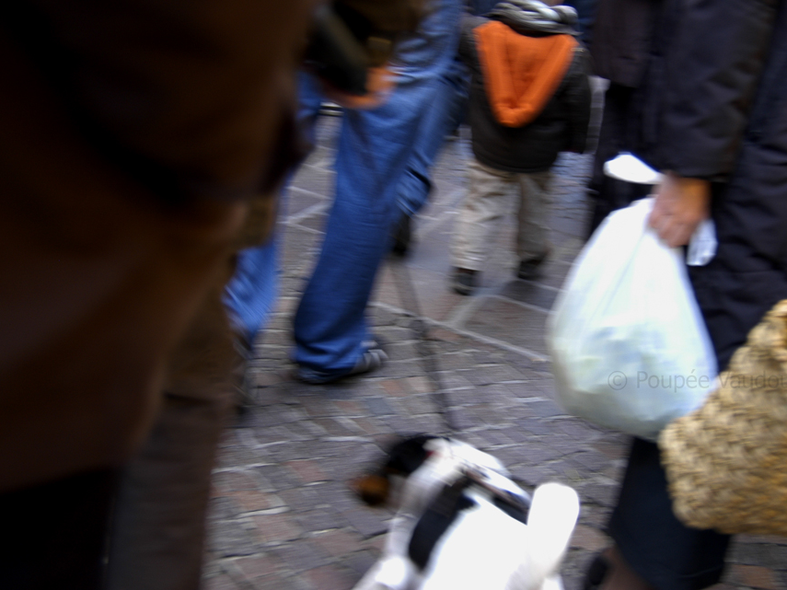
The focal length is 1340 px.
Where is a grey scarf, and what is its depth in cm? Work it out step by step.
Position in the image: (536, 17)
Edges: (491, 12), (575, 22)
Size in the image = √((575 − 491)² + (22 − 12)²) = 85 px
Physical size ≈ 23.6 cm
Depth = focal length × physical size / size in the image = 1340 × 23.6 / 85 = 372.0 cm
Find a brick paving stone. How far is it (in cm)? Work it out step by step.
Position in the image: (302, 555)
Edges: (271, 552), (332, 557)
Size in the image = √((332 − 271)² + (557 − 552)²) = 61 px
Physical size ≈ 12.2 cm
Depth = focal length × physical size / size in the image = 1340 × 12.2 / 61 = 268.0 cm
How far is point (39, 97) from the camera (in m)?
1.686
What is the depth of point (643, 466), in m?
2.446
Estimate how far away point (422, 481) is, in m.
2.384
